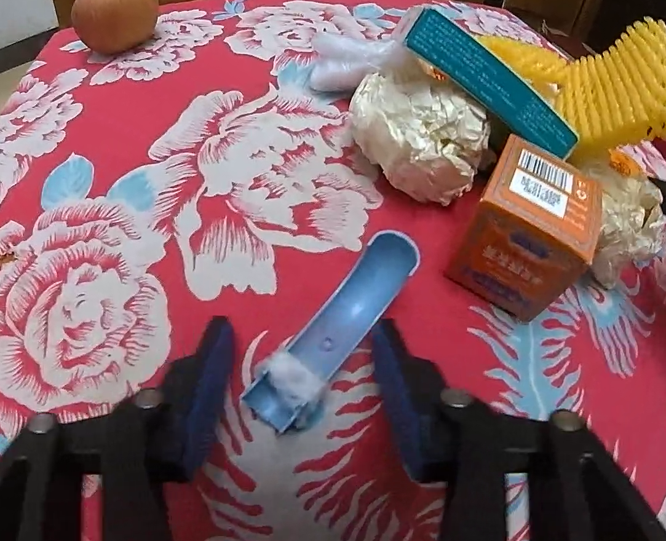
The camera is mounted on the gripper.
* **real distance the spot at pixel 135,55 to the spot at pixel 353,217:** 22 cm
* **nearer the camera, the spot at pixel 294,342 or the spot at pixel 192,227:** The spot at pixel 294,342
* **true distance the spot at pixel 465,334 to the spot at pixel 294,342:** 7 cm
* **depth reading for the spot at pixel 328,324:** 13 cm
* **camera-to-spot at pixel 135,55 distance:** 22 cm
